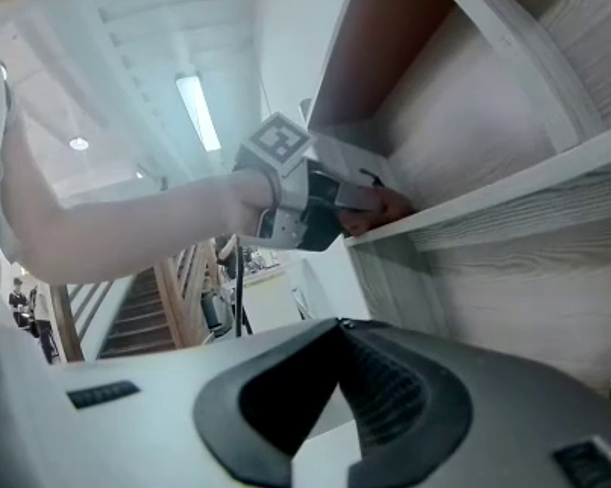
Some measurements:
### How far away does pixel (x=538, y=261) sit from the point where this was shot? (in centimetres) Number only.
17.3

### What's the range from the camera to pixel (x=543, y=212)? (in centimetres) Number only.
14.9

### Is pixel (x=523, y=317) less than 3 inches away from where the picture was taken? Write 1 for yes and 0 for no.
0

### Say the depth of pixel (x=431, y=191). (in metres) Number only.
0.303

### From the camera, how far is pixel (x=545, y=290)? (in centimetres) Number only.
17.3

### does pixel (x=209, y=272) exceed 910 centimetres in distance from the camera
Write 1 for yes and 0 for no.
0

